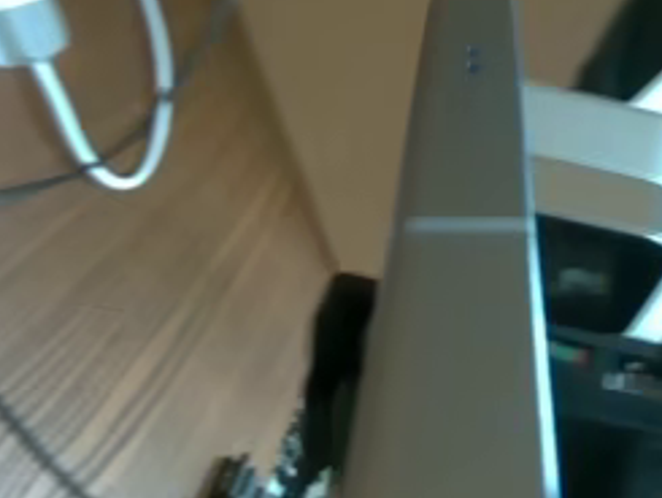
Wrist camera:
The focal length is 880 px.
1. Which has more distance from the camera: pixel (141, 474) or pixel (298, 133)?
Pixel (298, 133).
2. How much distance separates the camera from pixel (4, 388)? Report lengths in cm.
48.7 cm.
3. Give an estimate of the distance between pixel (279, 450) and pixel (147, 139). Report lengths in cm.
28.8 cm.
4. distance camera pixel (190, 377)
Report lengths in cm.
66.6 cm.
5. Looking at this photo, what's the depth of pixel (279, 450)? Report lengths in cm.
77.7 cm.
